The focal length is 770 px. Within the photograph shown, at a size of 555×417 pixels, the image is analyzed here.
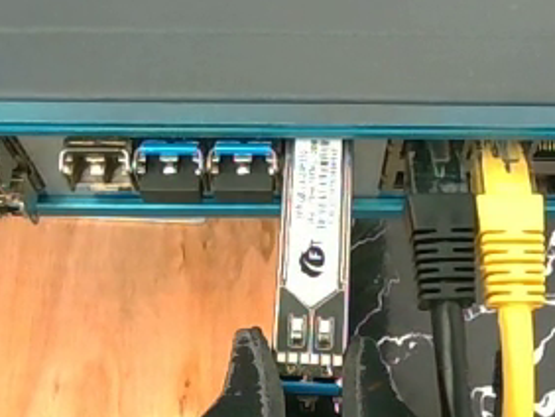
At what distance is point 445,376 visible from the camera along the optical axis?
140 millimetres

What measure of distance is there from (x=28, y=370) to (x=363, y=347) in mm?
348

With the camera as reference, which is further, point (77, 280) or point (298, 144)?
point (77, 280)

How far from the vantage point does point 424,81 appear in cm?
15.0

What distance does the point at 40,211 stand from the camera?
181 millimetres

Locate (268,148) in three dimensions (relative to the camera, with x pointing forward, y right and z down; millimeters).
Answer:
(152, -2, -12)

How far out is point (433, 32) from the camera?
0.510ft

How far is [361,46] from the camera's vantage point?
15.4 centimetres

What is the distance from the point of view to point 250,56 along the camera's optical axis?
15.4 cm

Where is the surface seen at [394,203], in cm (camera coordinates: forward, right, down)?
(18.0, 2.8, -0.1)

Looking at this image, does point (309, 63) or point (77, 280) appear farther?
point (77, 280)

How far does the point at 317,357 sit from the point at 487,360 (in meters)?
0.34

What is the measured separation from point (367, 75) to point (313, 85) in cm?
1.1

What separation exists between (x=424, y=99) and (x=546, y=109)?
2.4cm

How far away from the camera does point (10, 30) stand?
0.517 feet

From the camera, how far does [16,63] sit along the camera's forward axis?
154mm

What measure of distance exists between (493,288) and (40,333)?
35.5 centimetres

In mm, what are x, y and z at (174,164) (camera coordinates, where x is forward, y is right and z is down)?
(154, -20, -9)

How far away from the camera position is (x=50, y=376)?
0.44 meters

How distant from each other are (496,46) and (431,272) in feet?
0.15

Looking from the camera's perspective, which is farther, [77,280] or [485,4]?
[77,280]
